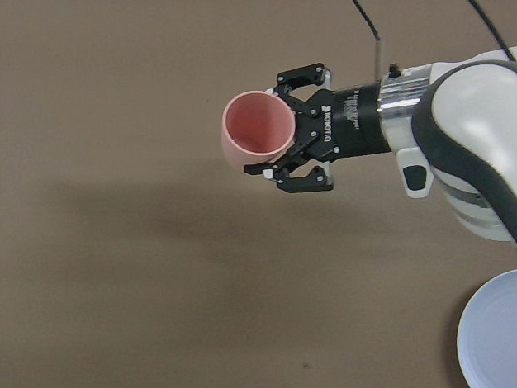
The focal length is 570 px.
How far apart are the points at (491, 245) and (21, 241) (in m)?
0.708
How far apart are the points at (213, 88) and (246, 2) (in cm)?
14.8
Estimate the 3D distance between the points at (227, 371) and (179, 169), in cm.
31.4
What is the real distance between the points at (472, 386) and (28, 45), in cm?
84.3
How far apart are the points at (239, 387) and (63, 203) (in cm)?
38.3
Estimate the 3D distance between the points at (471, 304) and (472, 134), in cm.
51.3
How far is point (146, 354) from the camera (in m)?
0.839
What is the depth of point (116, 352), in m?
0.840
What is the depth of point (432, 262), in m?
0.849
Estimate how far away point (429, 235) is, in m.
0.854
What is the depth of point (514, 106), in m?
0.391
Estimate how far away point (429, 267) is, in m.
0.849
